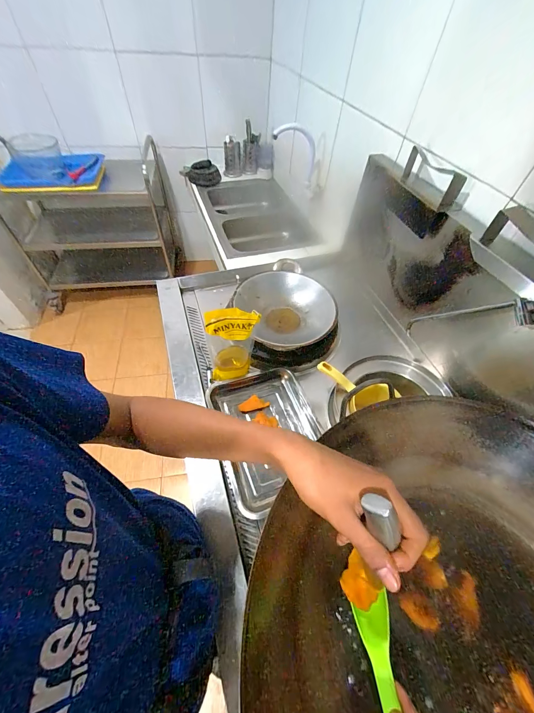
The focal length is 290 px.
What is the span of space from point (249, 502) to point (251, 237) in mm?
1312

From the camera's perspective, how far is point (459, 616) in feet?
1.537

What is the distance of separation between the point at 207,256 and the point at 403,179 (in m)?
1.524

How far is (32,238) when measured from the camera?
5.054 feet

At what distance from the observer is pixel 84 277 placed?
5.693 ft

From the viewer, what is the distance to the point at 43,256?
1.599m

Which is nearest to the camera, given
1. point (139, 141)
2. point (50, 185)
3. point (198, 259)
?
point (50, 185)

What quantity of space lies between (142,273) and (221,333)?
135.7 cm

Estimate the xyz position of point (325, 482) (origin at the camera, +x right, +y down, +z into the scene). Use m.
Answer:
(0.055, 0.118, 0.269)

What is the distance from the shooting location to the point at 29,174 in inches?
51.02

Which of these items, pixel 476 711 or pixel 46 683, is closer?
pixel 46 683

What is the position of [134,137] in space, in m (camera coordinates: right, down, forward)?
(-0.670, -1.109, 1.456)

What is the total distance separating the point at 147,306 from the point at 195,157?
861mm

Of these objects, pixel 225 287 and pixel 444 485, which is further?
pixel 225 287

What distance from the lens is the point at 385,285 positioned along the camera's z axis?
0.975 metres

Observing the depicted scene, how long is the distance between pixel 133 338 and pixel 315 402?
133.1 cm

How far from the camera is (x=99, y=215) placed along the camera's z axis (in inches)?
62.24

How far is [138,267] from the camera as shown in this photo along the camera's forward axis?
1.754 metres

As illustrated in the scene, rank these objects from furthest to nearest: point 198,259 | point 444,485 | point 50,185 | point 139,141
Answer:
point 198,259
point 139,141
point 50,185
point 444,485

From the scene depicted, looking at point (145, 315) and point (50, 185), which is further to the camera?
point (145, 315)

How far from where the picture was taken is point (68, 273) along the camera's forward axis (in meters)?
1.696

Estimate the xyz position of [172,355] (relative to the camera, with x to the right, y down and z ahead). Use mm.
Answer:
(-270, -2, 817)

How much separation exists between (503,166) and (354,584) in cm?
114.8
